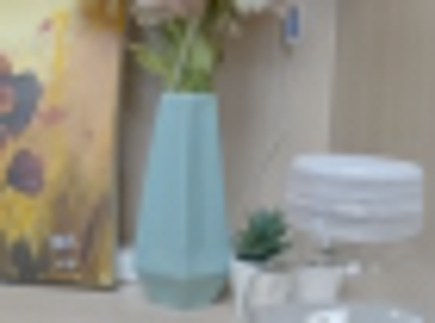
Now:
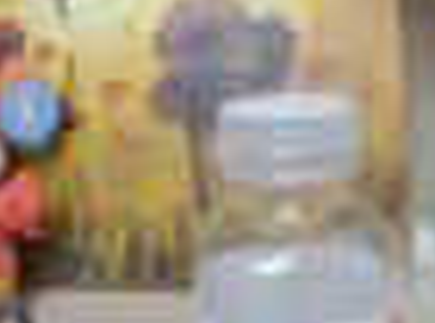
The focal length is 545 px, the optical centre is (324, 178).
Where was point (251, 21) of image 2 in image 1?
[13, 76]
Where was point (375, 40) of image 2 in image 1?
[97, 94]
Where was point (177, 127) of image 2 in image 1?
out of view
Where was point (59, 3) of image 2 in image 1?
out of view
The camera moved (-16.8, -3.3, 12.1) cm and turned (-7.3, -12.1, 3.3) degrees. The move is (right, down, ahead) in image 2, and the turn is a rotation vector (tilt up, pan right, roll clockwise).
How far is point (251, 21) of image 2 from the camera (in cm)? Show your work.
Match in image 1: (13, 76)
Lens distortion: too large to triangulate
Estimated depth ≈ 42.4 cm
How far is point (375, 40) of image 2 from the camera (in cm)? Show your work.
Match in image 1: (97, 94)
Lens distortion: too large to triangulate
Estimated depth ≈ 42.5 cm
